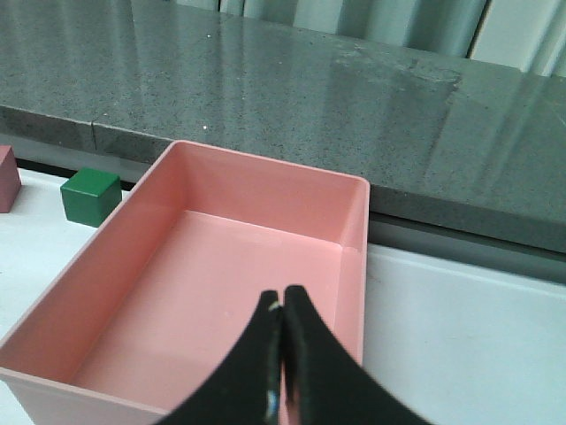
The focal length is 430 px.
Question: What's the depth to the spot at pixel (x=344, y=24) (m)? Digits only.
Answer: 1.023

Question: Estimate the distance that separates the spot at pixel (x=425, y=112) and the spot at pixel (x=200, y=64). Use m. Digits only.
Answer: 0.383

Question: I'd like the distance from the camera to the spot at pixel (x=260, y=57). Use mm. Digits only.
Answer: 811

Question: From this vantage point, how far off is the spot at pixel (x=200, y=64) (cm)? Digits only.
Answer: 74.0

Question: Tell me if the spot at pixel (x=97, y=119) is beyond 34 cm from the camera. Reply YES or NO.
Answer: YES

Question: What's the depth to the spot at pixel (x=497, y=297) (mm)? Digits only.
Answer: 510

